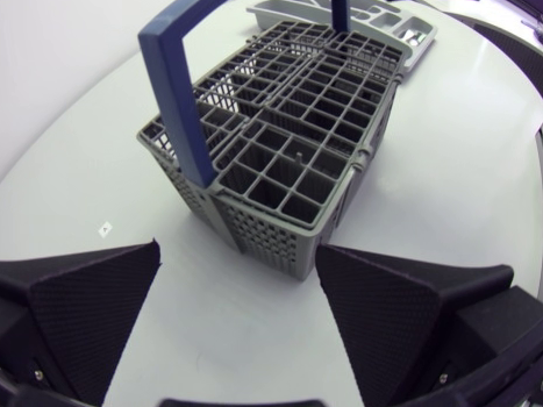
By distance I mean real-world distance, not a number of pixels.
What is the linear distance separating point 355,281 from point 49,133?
1.994ft

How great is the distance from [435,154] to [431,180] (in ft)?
0.149

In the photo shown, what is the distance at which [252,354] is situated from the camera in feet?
0.660

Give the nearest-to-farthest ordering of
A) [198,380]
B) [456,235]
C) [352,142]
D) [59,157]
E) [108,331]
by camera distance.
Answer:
[108,331], [352,142], [198,380], [456,235], [59,157]

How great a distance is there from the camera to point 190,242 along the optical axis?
0.851ft

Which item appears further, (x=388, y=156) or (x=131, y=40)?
(x=131, y=40)

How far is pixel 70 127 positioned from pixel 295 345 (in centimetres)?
52.7

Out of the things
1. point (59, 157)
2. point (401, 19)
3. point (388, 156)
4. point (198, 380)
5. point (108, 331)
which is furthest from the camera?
point (401, 19)

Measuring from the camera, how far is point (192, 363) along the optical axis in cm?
19.8

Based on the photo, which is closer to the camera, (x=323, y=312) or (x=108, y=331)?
(x=108, y=331)

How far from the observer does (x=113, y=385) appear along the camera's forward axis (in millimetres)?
182

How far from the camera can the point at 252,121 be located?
0.170 m

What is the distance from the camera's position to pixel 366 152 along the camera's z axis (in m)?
0.149

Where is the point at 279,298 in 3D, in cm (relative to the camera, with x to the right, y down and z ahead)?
(0.9, 8.5, 22.5)

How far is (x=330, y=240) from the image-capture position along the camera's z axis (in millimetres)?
249

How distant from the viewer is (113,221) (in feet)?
0.911

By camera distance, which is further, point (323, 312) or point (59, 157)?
point (59, 157)

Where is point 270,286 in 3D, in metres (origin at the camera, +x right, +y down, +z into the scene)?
(0.000, 0.075, 0.231)

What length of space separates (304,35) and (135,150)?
10.68 inches

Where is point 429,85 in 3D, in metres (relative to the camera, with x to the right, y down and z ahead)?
(0.275, -0.189, 0.356)

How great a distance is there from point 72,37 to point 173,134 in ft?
1.794

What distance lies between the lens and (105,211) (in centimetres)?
28.6
